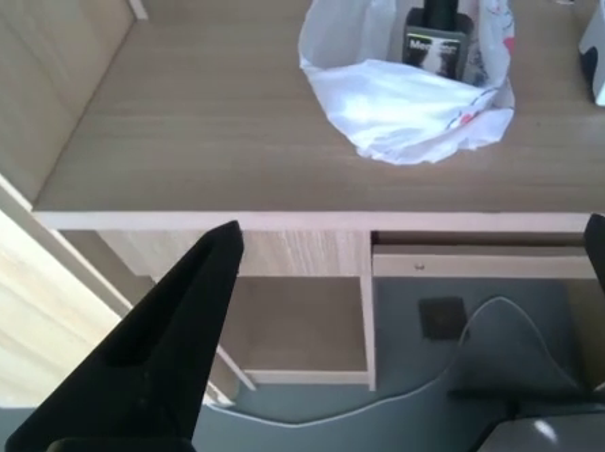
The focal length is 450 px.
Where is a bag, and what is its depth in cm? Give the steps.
Position in the image: (411, 114)
Opposite edges: (309, 82), (509, 82)
Size in the image = 509 - 309 = 200 px
Real size ≈ 19.2 cm
Depth = focal length · real size / size in the image = 450 · 19.2 / 200 = 43.2 cm
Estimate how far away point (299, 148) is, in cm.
45.2
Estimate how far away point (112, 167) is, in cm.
44.4
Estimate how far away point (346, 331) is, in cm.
96.0
